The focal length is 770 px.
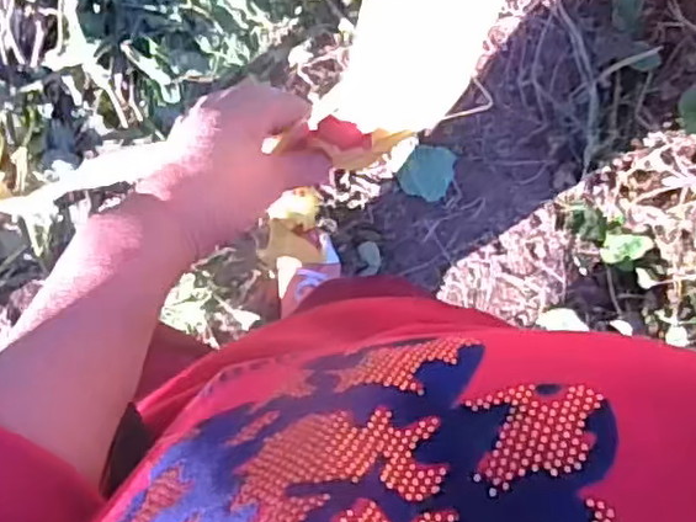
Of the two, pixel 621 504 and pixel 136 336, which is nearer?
pixel 621 504

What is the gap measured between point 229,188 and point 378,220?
858 mm

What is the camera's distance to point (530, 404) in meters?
0.23

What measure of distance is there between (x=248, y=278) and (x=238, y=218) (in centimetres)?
79.3

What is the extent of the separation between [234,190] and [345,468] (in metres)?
0.23

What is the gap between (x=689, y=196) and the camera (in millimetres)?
1180

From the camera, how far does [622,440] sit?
215mm

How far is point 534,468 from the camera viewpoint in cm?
21.2

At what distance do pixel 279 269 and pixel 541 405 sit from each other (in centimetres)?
99.4

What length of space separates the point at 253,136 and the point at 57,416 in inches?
6.92

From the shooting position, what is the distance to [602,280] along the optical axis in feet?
4.31

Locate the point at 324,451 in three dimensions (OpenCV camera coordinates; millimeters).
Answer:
(-7, 52, 219)

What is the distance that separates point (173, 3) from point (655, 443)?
3.569ft

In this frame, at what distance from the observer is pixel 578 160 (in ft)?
4.03

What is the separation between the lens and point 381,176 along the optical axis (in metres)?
1.24

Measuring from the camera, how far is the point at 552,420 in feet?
0.73

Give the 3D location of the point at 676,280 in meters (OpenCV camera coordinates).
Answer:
(0.531, 0.026, 1.280)

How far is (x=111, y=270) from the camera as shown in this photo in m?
0.36

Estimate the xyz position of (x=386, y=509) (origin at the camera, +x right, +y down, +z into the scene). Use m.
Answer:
(0.009, 0.062, 0.203)
